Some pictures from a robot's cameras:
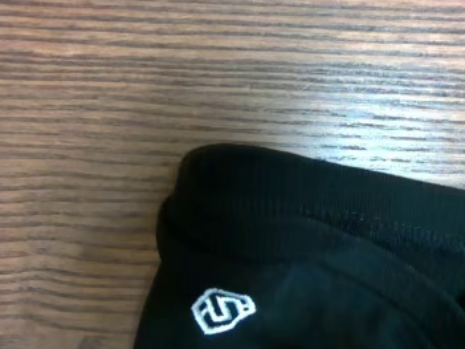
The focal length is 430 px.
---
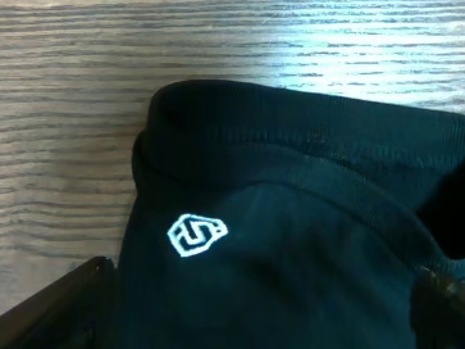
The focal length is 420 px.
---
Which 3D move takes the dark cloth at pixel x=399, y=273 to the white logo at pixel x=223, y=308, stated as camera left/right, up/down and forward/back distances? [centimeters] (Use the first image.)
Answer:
5.8 cm left, then 1.1 cm down, then 0.3 cm back
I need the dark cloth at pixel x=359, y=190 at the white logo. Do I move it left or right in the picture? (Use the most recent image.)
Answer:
Left
